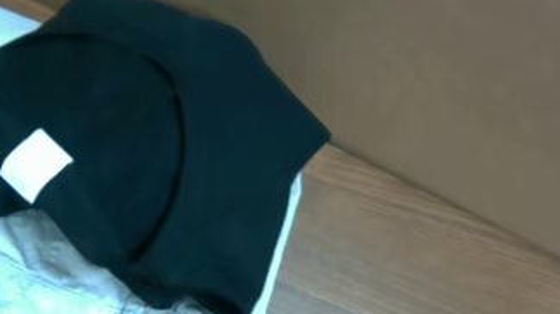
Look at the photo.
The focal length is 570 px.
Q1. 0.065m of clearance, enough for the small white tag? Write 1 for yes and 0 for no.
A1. 1

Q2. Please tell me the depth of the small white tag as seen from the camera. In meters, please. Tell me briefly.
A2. Roughly 0.314m.

